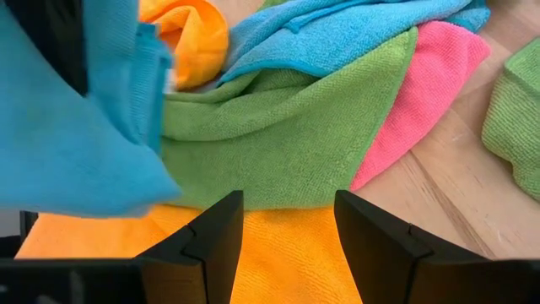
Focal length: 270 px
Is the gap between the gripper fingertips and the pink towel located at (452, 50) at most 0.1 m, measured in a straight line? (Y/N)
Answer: N
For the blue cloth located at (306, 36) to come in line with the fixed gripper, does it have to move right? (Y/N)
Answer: N
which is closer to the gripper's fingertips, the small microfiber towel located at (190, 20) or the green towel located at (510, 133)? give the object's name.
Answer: the green towel
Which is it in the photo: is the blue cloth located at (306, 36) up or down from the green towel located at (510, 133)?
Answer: up
